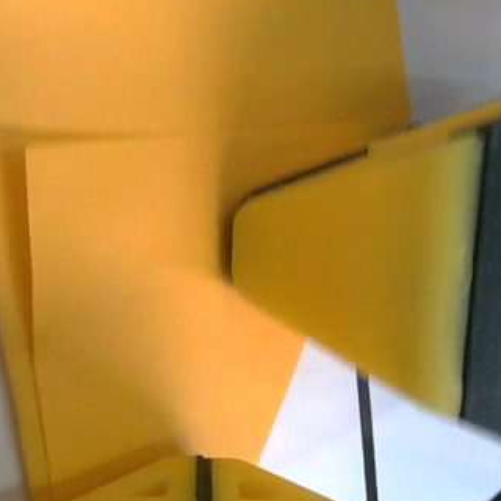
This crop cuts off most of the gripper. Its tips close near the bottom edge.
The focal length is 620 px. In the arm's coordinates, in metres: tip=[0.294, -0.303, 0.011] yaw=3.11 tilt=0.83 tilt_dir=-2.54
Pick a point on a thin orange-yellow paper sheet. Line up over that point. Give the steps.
Thin orange-yellow paper sheet: pixel (163, 49)
Where the gripper would land: (184, 482)
Offset right in the image ≈ -0.005 m
Offset up in the image ≈ 0.066 m
Image right, in the arm's axes = (cos(yaw), sin(yaw)) = (cos(3.11), sin(3.11)) = (-1.000, 0.032)
Image up, in the arm's axes = (-sin(yaw), cos(yaw)) = (-0.032, -1.000)
Move = offset right × image right + offset up × image up = -0.005 × (-1.000, 0.032) + 0.066 × (-0.032, -1.000) = (0.003, -0.066) m
New position = tip + move = (0.294, -0.303) + (0.003, -0.066) = (0.297, -0.369) m
Distance to move = √(0.003² + (-0.066)²) = 0.066 m
Already lined up (within 0.02 m)? 0.066 ≥ 0.02, so no
